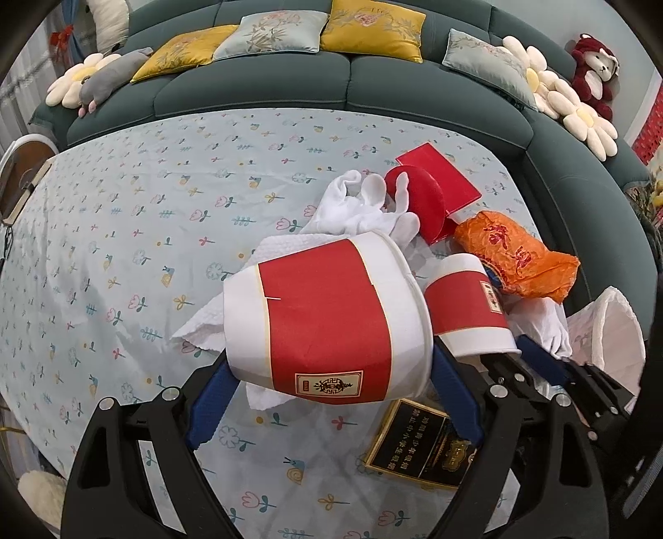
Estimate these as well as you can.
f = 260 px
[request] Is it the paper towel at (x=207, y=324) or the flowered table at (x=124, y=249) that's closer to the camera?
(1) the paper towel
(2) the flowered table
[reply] 1
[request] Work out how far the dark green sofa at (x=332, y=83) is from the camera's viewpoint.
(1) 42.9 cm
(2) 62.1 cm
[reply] 2
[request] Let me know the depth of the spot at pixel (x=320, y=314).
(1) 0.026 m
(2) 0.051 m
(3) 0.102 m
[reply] 3
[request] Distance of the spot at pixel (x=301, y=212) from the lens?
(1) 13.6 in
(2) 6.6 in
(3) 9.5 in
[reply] 3
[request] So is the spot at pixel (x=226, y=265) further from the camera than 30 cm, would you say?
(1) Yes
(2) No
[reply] 2
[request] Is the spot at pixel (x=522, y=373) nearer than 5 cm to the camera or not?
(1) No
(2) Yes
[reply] 1
